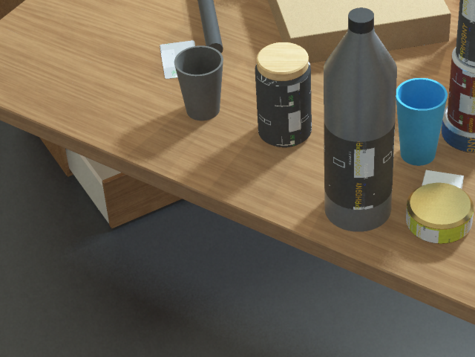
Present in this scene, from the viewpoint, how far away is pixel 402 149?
5.712 ft

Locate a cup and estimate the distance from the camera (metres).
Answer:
[420, 119], 1.678 metres

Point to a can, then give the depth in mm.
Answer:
(439,213), 1626 mm

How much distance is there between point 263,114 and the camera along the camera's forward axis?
69.14 inches

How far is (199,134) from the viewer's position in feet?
5.955

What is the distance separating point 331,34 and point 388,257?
16.41 inches

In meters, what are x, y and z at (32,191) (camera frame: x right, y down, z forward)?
(-0.481, 0.030, 2.997)

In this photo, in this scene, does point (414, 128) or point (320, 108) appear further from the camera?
point (320, 108)

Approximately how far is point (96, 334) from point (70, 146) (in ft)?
2.977

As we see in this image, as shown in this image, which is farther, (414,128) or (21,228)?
(21,228)

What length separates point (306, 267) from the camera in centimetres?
277.5

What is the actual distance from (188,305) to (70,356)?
0.272 m

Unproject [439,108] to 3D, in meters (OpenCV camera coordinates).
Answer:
(0.265, -0.091, 1.674)

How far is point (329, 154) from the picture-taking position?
1598 mm

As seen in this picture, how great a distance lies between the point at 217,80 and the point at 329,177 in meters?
0.262

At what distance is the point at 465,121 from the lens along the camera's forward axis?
67.70 inches

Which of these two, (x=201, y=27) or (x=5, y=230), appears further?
(x=5, y=230)

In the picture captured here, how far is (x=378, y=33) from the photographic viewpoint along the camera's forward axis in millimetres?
1908

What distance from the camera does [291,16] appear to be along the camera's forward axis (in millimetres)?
1922
